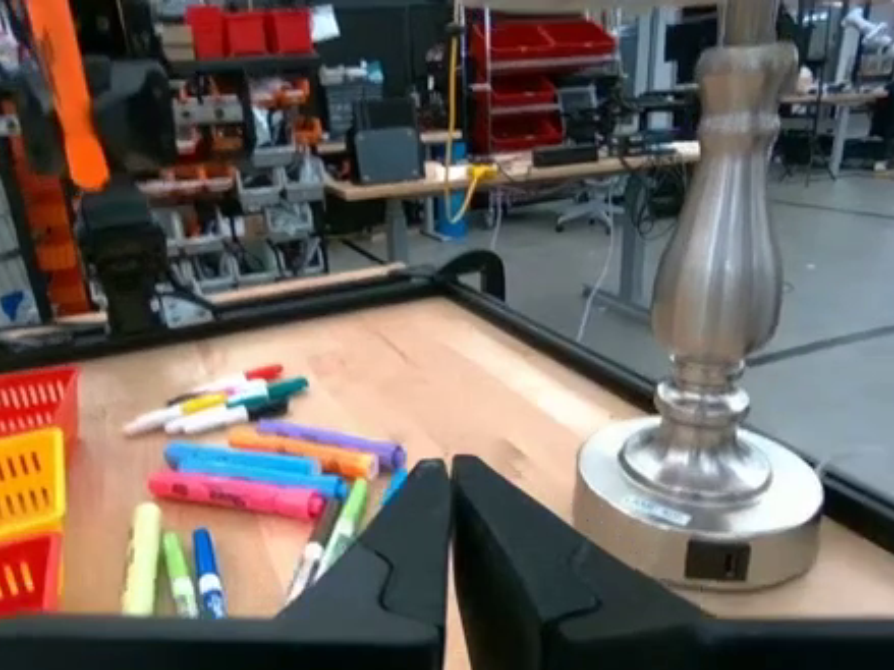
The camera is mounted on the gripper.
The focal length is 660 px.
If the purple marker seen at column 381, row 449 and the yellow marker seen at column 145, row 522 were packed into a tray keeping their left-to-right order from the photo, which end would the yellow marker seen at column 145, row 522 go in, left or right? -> Left.
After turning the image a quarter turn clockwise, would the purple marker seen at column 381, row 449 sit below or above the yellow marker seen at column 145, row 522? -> Below.
